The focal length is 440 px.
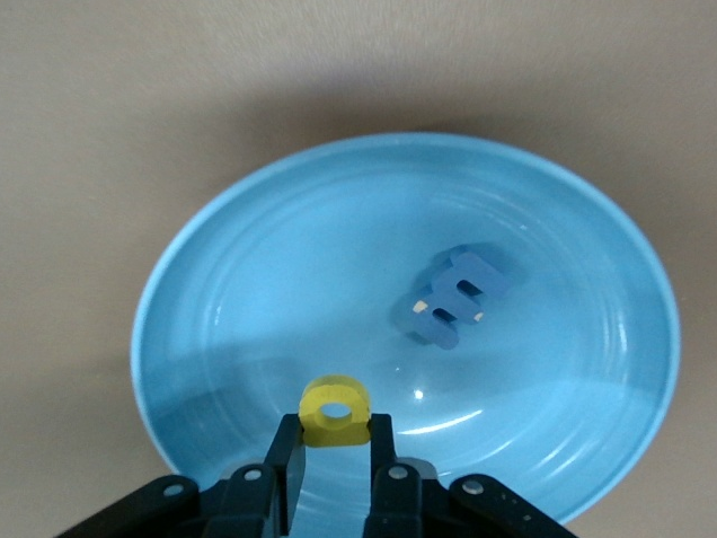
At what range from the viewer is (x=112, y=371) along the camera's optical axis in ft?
0.625

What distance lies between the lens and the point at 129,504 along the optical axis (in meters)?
0.103

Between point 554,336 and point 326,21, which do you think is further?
point 554,336

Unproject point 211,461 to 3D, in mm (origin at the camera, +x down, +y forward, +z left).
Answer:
(82, 185, 63)

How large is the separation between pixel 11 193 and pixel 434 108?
15.3 cm

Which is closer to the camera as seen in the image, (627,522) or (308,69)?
(308,69)

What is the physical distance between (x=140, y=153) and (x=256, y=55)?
0.174ft

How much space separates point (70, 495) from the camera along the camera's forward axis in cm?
22.3

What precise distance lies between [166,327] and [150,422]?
1.56 inches

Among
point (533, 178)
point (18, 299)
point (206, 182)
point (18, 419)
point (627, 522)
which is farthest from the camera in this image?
point (627, 522)

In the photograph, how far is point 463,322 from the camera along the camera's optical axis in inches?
6.70

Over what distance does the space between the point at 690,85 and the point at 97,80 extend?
7.57 inches

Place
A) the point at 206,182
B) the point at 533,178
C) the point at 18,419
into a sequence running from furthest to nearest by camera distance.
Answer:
the point at 18,419
the point at 206,182
the point at 533,178

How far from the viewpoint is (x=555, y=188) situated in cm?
13.2

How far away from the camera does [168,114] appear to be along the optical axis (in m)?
0.147

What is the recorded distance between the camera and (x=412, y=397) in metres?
0.186

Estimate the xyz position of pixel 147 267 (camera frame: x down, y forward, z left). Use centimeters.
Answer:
(0.0, 17.0, 8.2)

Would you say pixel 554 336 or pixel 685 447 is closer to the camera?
pixel 554 336

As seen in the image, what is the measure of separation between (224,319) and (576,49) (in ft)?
0.501

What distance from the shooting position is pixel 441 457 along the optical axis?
0.198 meters

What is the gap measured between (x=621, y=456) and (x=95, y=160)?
229 mm

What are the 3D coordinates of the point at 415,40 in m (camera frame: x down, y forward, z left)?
(-0.071, 0.136, -0.018)

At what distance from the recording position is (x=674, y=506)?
0.725 feet
